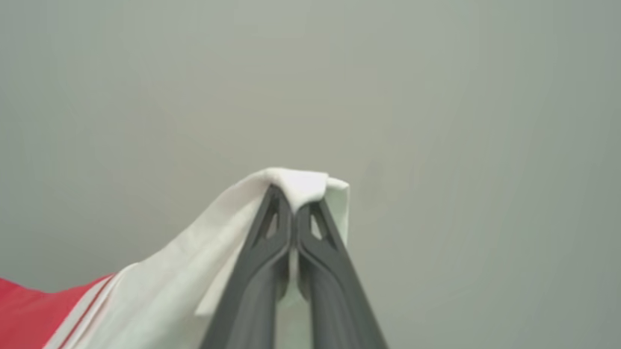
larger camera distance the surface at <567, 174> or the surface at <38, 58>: The surface at <38, 58>
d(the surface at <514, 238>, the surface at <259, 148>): 278 millimetres
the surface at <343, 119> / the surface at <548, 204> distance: 213 millimetres
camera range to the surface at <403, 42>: 364 millimetres
